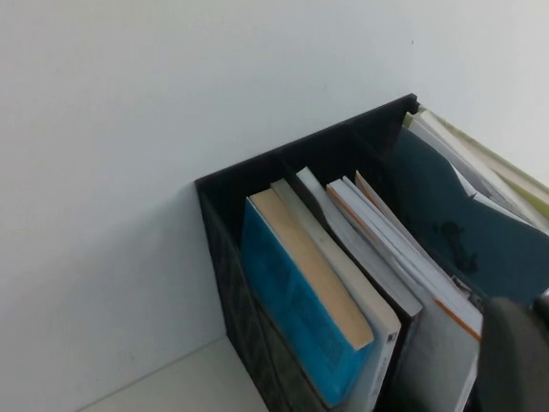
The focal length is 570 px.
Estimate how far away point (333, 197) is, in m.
0.502
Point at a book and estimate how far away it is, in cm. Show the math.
Location: (300, 292)
Edge pixels: (245, 205), (356, 379)
Span in the image = sqrt((356 - 245)**2 + (379 - 205)**2) = 206 px
True span ~ 18.1 cm
Distance from the camera = focal length * true span / span in the image = 570 * 18.1 / 206 = 50.1 cm
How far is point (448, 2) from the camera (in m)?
0.526
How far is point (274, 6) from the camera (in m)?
0.427
